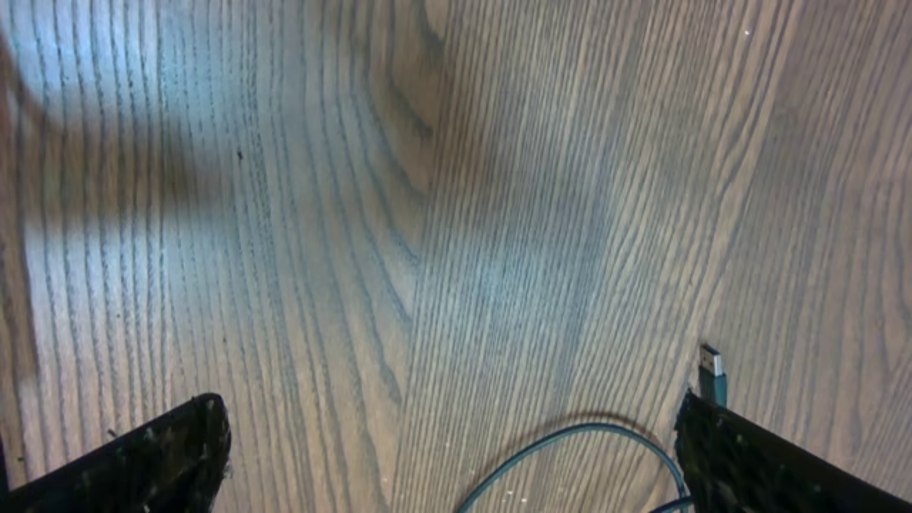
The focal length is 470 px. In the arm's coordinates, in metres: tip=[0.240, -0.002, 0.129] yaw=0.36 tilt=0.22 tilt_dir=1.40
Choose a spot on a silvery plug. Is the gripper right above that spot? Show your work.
Silvery plug: pixel (711, 374)
Where the gripper would land: (424, 250)
Gap right in the picture ≈ 0.160 m
Gap up in the picture ≈ -0.073 m
Picture right, in the arm's axes = (cos(yaw), sin(yaw)) = (cos(0.36), sin(0.36)) = (0.936, 0.352)
Picture up, in the arm's axes = (-sin(yaw), cos(yaw)) = (-0.352, 0.936)
Move = gap right · picture right + gap up · picture up = 0.160 · (0.936, 0.352) + (-0.073) · (-0.352, 0.936) = (0.175, -0.012) m
Target = tip + move = (0.240, -0.002) + (0.175, -0.012) = (0.415, -0.014) m
Length of the move = √(0.175² + (-0.012)²) = 0.175 m
Lined up (within 0.02 m)? 0.175 ≥ 0.02, so no
